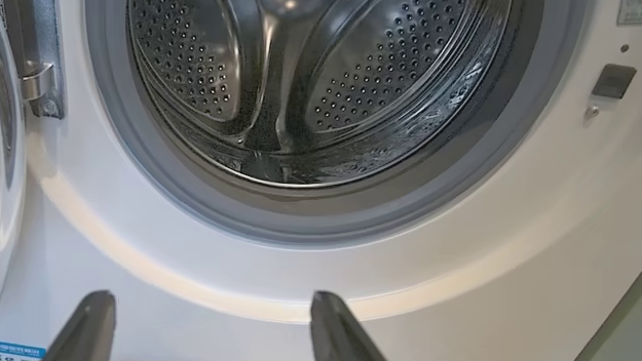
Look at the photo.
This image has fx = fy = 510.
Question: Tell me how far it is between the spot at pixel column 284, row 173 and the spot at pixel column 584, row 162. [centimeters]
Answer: 22.3 cm.

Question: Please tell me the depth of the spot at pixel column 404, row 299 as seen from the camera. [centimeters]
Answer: 46.1 cm.

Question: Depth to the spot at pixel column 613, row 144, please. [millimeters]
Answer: 403 mm.

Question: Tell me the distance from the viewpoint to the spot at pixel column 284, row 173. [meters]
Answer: 0.444 m.

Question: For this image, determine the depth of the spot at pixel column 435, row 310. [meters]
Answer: 0.461 m.

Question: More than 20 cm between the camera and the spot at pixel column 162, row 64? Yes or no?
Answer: Yes.

